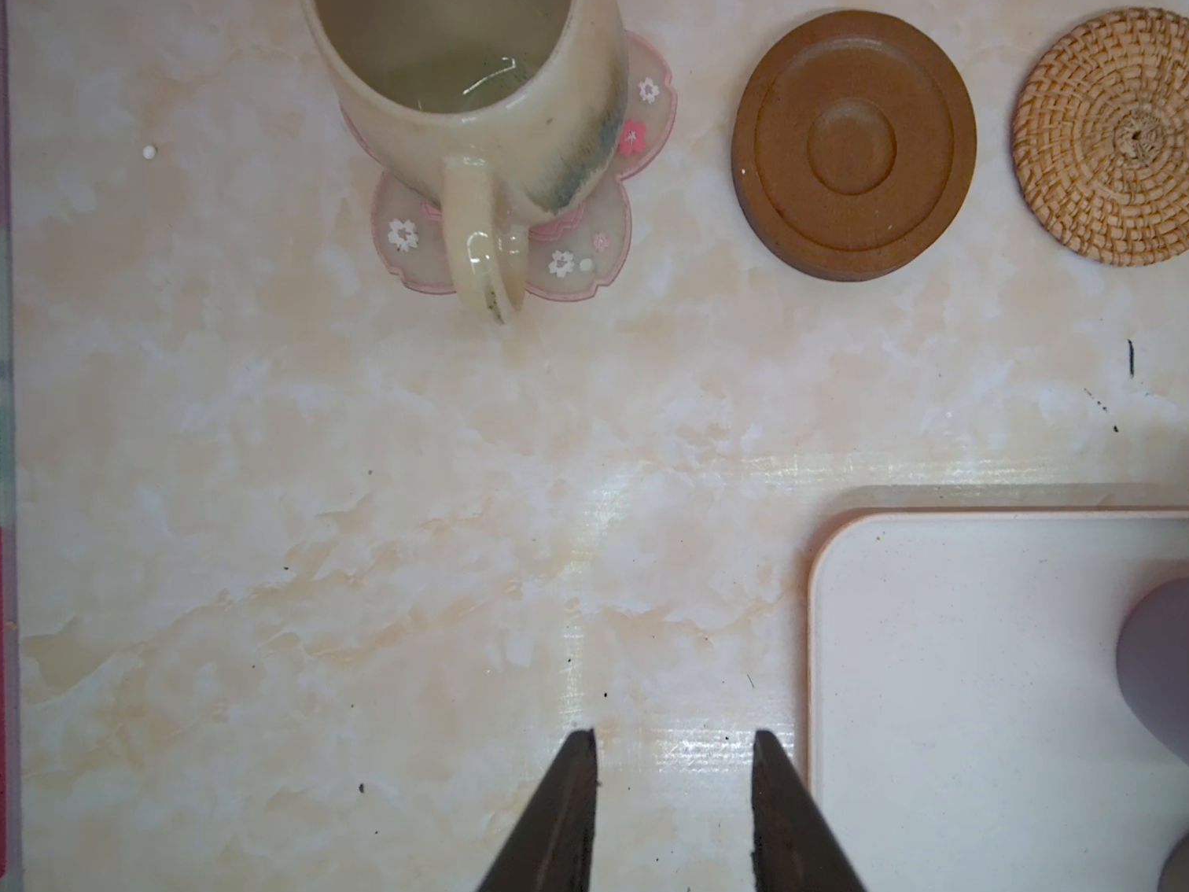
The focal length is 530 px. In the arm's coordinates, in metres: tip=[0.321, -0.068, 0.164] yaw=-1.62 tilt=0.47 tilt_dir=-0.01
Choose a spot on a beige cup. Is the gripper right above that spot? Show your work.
Beige cup: pixel (502, 130)
Going straight down, the gripper lands at: (672, 572)
Error right in the picture: about -0.051 m
Error up in the picture: about 0.145 m
Picture right, in the arm's axes = (cos(yaw), sin(yaw)) = (cos(-1.62), sin(-1.62)) = (-0.049, -0.999)
Picture up, in the arm's axes = (-sin(yaw), cos(yaw)) = (0.999, -0.049)
Move = error right * picture right + error up * picture up = -0.051 * (-0.049, -0.999) + 0.145 * (0.999, -0.049) = (0.147, 0.044) m
Target = tip + move = (0.321, -0.068) + (0.147, 0.044) = (0.468, -0.024) m
Distance to move = sqrt(0.147^2 + 0.044^2) = 0.153 m
Lined up (within 0.02 m)? 0.153 >= 0.02, so no
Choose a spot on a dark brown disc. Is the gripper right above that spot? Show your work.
Dark brown disc: pixel (853, 143)
Going straight down, the gripper lands at: (672, 572)
Error right in the picture: about 0.083 m
Error up in the picture: about 0.185 m
Picture right, in the arm's axes = (cos(yaw), sin(yaw)) = (cos(-1.62), sin(-1.62)) = (-0.049, -0.999)
Picture up, in the arm's axes = (-sin(yaw), cos(yaw)) = (0.999, -0.049)
Move = error right * picture right + error up * picture up = 0.083 * (-0.049, -0.999) + 0.185 * (0.999, -0.049) = (0.181, -0.092) m
Target = tip + move = (0.321, -0.068) + (0.181, -0.092) = (0.502, -0.160) m
Distance to move = sqrt(0.181^2 + (-0.092)^2) = 0.203 m
Lined up (within 0.02 m)? 0.203 >= 0.02, so no
